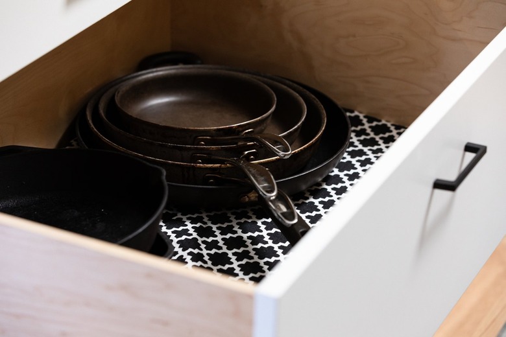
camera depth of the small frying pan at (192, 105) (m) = 1.52
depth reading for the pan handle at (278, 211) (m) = 1.18
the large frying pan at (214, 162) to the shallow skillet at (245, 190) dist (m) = 0.05
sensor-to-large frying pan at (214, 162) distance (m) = 1.31
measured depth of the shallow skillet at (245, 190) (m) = 1.30
